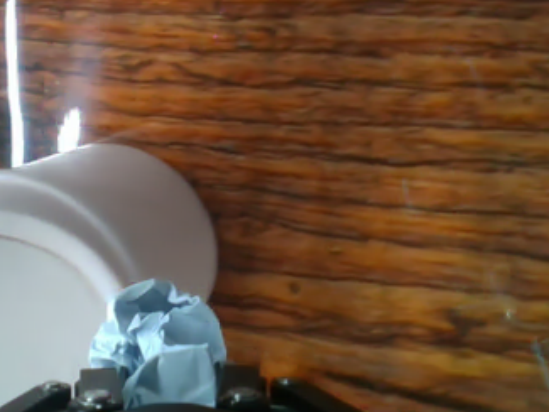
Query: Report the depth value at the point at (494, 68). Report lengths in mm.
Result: 397 mm
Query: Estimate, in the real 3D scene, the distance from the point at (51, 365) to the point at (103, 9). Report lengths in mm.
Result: 213 mm
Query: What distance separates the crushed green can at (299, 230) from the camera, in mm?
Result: This image doesn't seem to have a crushed green can in it.
